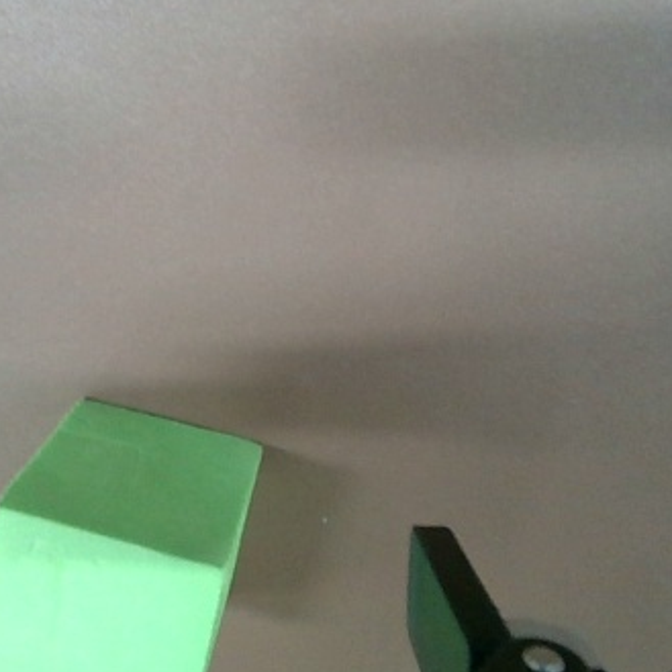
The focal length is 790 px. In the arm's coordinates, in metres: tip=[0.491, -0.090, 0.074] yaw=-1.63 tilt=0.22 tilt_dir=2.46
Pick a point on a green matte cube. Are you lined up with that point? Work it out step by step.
Green matte cube: at (119, 564)
Spot straight below the gripper: (226, 400)
Error right in the picture ≈ -0.019 m
Error up in the picture ≈ -0.017 m
Picture right, in the arm's axes = (cos(yaw), sin(yaw)) = (cos(-1.63), sin(-1.63)) = (-0.059, -0.998)
Picture up, in the arm's axes = (-sin(yaw), cos(yaw)) = (0.998, -0.059)
Move = error right × picture right + error up × picture up = -0.019 × (-0.059, -0.998) + (-0.017) × (0.998, -0.059) = (-0.016, 0.020) m
Goal = tip + move = (0.491, -0.090) + (-0.016, 0.020) = (0.475, -0.070) m
Length of the move = √((-0.016)² + 0.020²) = 0.026 m
Lined up (within 0.02 m)? 0.026 ≥ 0.02, so no
